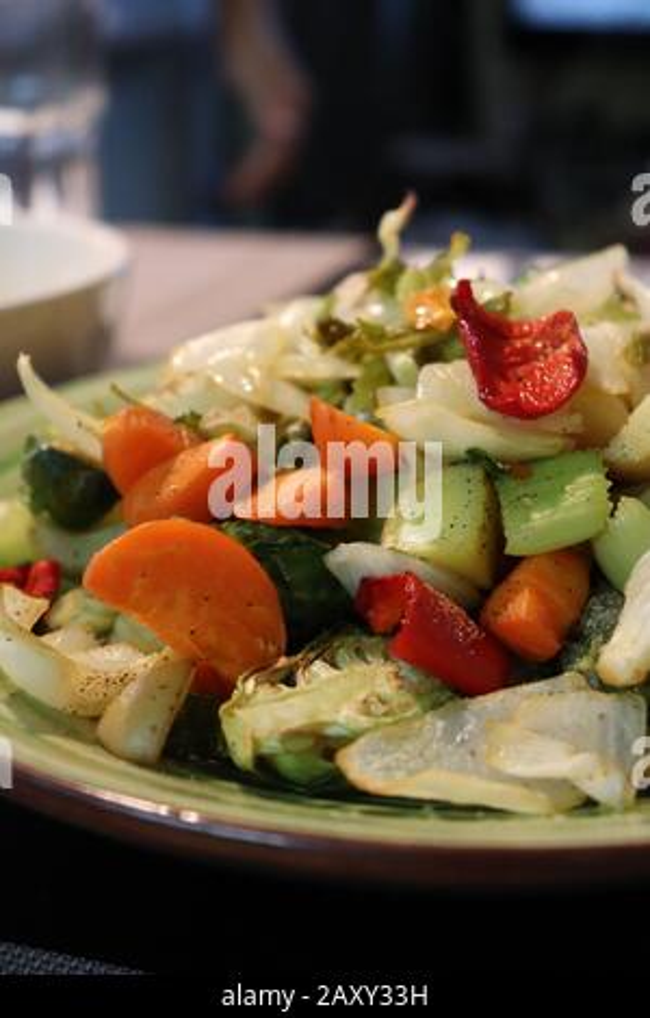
Give the depth of the green vegetable piece seen at [321, 707] relative to the camera. 39.9 centimetres
For this image, determine the depth of the white onion piece seen at [393, 564]. 42.0 centimetres
how far away is the red bell pepper piece seen at [434, 633] from the camera in this shot 40.4 centimetres
Find the depth of the zucchini piece seen at [295, 577]. 42.5 centimetres
Is it the case that the spot at pixel [248, 367] lies farther from the camera than the diced vegetable seen at [458, 757]? yes
